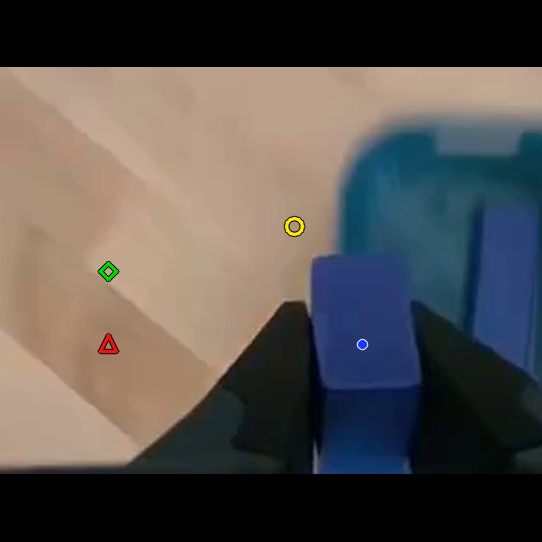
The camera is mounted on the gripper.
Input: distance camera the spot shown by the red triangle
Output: 28.6 cm.
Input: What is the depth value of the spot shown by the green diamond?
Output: 28.6 cm.
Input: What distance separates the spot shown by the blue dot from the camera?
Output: 8.4 cm.
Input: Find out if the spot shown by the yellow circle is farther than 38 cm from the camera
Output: No.
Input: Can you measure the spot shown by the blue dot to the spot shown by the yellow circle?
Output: 19.5 cm.
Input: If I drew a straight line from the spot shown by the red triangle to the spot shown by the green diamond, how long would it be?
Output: 3.3 cm.
